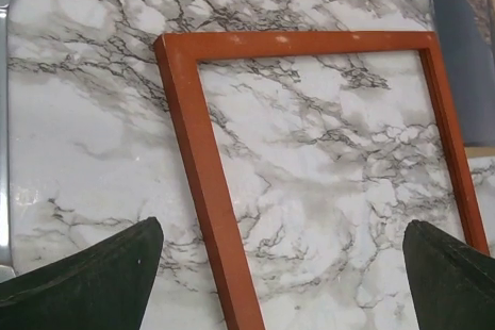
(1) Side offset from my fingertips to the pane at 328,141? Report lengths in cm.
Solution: Best guess: 3.1 cm to the right.
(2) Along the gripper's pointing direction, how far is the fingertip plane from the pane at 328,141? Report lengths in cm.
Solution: I'd say 19.8 cm.
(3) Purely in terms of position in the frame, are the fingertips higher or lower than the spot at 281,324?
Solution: The fingertips are higher in the frame.
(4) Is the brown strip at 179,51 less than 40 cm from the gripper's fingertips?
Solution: Yes
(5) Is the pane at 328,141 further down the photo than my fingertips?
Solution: No.
